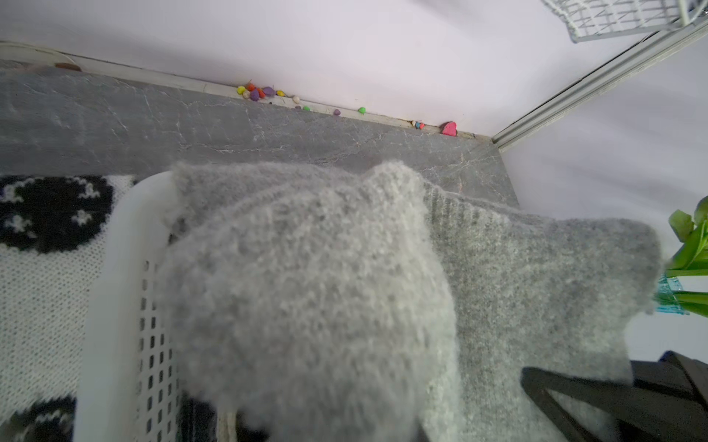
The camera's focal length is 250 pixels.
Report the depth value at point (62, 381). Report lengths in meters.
0.149
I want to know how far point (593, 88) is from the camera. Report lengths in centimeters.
50.2
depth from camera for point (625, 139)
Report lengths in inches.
19.2
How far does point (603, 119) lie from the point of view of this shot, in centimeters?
50.9
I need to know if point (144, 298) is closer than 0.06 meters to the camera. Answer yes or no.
No.
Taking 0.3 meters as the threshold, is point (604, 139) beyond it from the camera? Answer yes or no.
Yes.
